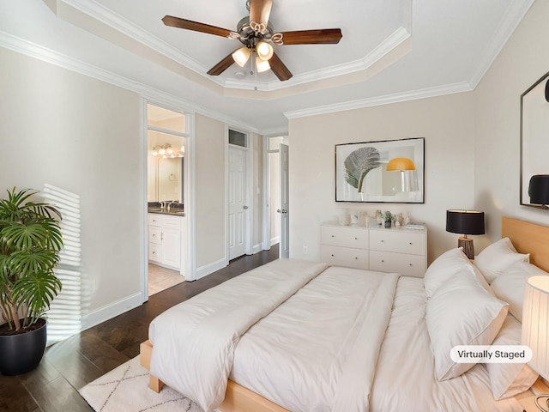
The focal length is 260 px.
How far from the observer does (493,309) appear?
42.2 inches

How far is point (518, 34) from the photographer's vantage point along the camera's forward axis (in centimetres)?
180

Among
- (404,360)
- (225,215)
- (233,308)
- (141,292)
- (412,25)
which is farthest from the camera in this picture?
(225,215)

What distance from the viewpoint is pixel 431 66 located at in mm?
2553

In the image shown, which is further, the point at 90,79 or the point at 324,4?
the point at 90,79

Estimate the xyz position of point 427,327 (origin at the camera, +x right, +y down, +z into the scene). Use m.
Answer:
(0.81, 0.65, 1.37)

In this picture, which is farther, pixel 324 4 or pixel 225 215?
pixel 225 215

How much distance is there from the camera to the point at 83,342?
2.30 m

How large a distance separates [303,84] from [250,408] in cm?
321

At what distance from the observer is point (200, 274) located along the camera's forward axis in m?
3.89

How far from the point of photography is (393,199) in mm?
3404

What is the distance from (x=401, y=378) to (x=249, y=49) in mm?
2366

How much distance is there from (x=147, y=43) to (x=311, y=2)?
150 centimetres

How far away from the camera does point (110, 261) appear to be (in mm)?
2746

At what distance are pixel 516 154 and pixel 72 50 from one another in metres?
3.65

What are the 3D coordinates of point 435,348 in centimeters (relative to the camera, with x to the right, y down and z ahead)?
(71, 63, 114)

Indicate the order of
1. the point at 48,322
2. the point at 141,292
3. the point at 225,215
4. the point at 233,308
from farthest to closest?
the point at 225,215
the point at 141,292
the point at 48,322
the point at 233,308

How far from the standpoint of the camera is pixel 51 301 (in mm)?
2256

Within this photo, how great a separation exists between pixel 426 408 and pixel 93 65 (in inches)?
137

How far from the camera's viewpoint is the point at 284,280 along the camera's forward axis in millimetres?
2141

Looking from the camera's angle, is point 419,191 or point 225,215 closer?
point 419,191

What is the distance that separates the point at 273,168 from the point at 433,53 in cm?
393

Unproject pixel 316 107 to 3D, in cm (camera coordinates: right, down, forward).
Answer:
(62, -145, 382)
